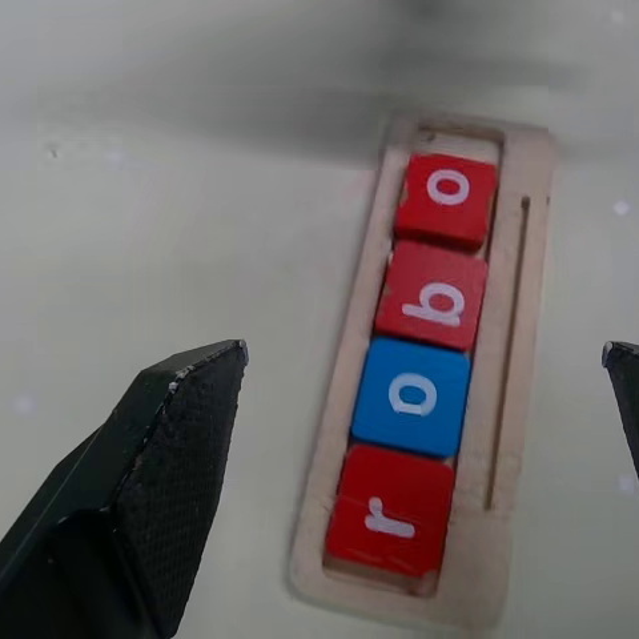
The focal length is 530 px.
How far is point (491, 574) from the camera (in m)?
0.143
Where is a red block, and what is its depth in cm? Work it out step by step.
Position in the image: (433, 293)
Opposite edges: (385, 285), (480, 306)
Size in pixels = √((480 - 385)² + (306 - 285)²) = 97 px
Real size ≈ 3.0 cm
Depth = focal length · real size / size in pixels = 530 · 3.0 / 97 = 16.4 cm
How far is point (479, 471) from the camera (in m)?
0.152
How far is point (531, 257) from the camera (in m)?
0.176
